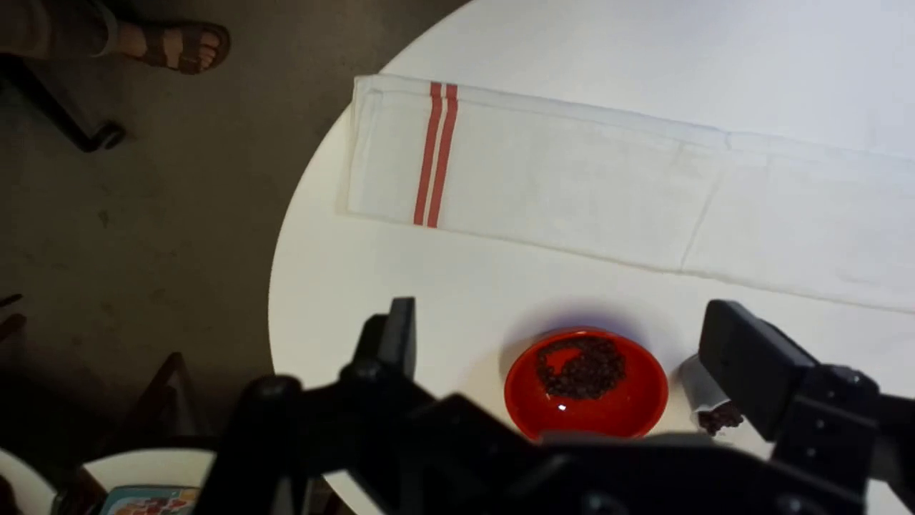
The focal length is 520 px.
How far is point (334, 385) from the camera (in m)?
0.119
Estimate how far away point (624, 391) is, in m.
0.591
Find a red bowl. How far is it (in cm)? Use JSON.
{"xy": [620, 413], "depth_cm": 59.3}
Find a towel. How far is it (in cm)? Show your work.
Pixel: (773, 213)
Edge pixels: (624, 263), (648, 116)
Apparent size = √((648 − 624)² + (263 − 116)²) = 149 px
Actual size ≈ 14.4 cm
Distance = focal length × actual size / apparent size = 520 × 14.4 / 149 = 50.3 cm
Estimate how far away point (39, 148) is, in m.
1.394
